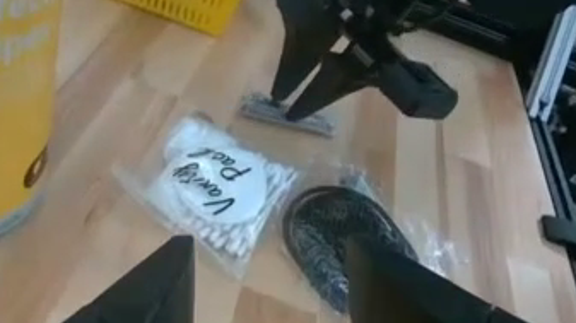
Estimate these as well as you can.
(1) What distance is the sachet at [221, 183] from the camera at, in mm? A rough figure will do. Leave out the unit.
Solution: 334
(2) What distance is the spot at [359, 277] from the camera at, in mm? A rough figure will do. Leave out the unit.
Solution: 99
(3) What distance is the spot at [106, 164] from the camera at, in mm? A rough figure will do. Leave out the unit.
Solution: 346
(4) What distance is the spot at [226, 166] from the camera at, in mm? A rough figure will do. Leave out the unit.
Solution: 343
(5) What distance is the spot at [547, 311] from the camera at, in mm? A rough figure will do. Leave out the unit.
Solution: 389
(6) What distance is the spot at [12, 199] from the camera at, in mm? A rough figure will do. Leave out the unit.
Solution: 269
